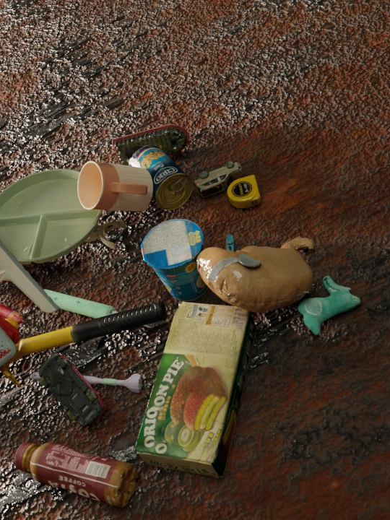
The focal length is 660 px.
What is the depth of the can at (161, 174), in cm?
120.2
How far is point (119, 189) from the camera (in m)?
1.097
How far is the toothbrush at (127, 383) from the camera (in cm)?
102.1
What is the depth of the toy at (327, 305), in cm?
98.0
